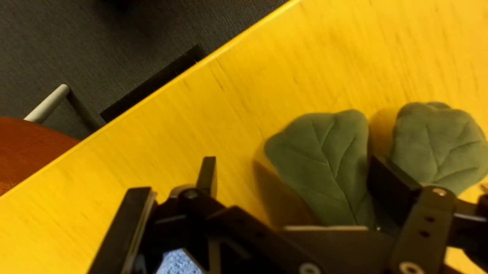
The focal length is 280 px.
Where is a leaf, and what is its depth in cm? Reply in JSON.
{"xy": [315, 151], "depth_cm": 15.9}
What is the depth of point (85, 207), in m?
0.219
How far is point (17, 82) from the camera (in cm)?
99.5
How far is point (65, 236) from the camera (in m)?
0.231
